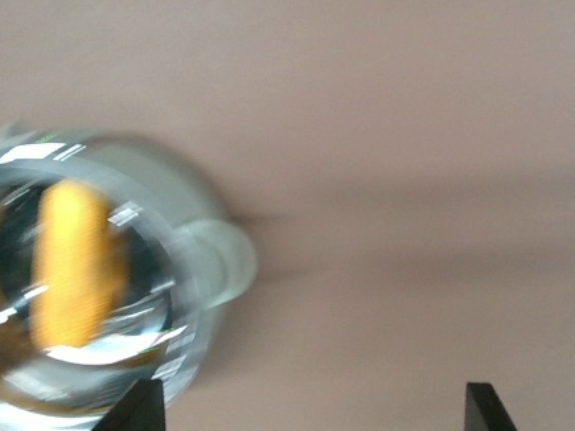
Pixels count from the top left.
* **the corn seen at (x=79, y=266) distance (gripper tips):** 361 millimeters
* **Up/down (gripper camera) from the gripper axis to the pot seen at (x=185, y=226):** Up
* **tool tip to the pot seen at (x=185, y=226) along axis:** 269 millimeters
* **the pot seen at (x=185, y=226) left/right from fingers:** Left by 127 millimeters
